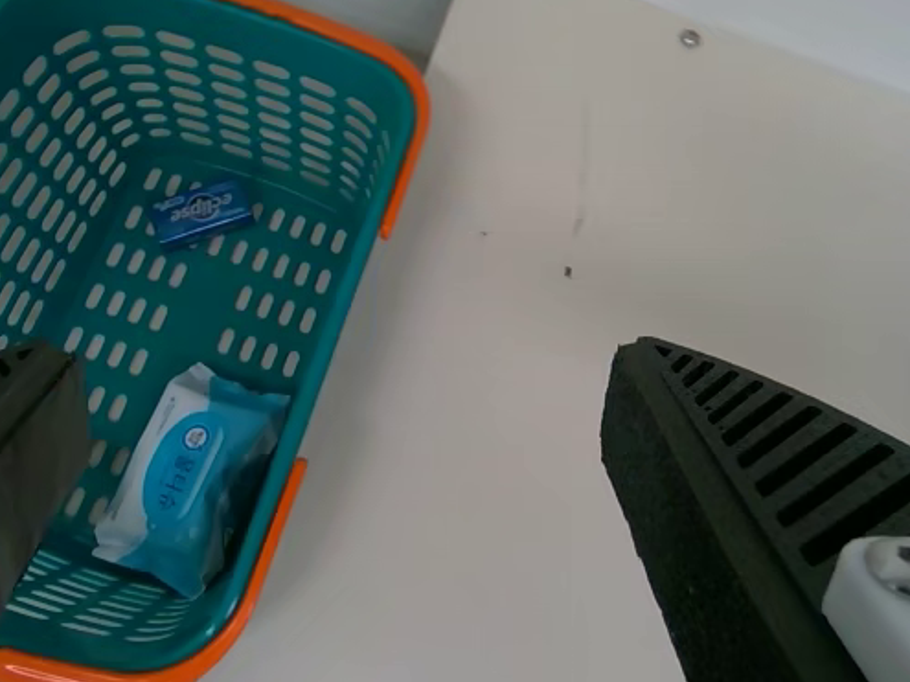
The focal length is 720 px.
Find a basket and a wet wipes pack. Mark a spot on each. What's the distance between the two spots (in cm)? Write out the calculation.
Basket: at (98, 85), depth ≈ 49.7 cm
Wet wipes pack: at (193, 477), depth ≈ 46.6 cm
Offset across the image ≈ 27.5 cm
Depth offset = 49.7 - 46.6 = 3.1 cm
Total distance = √(offset across the image² + depth offset²) = √(27.5² + 3.1²) = 27.7 cm
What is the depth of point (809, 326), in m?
0.455
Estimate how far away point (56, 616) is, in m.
0.356
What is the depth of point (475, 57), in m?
0.496
